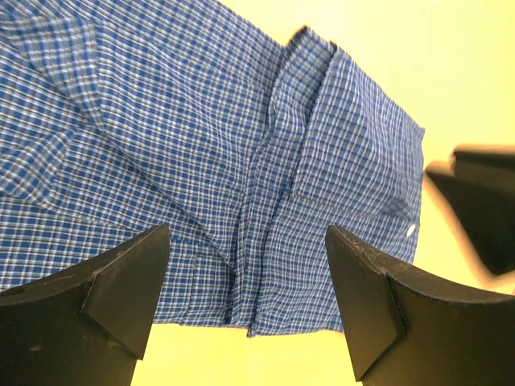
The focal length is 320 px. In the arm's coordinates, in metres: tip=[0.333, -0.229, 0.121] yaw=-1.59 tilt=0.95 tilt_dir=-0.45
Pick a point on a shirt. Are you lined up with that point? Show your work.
Shirt: at (150, 112)
Going straight down, the gripper lands at: (190, 215)
Error right in the image ~ -0.025 m
Error up in the image ~ 0.070 m
Image right, in the arm's axes = (cos(yaw), sin(yaw)) = (cos(-1.59), sin(-1.59)) = (-0.019, -1.000)
Image up, in the arm's axes = (-sin(yaw), cos(yaw)) = (1.000, -0.019)
Move = error right * image right + error up * image up = -0.025 * (-0.019, -1.000) + 0.070 * (1.000, -0.019) = (0.070, 0.024) m
Target = tip + move = (0.333, -0.229) + (0.070, 0.024) = (0.403, -0.205) m
Distance to move = sqrt(0.070**2 + 0.024**2) = 0.074 m
Lined up (within 0.02 m)? 0.074 >= 0.02, so no
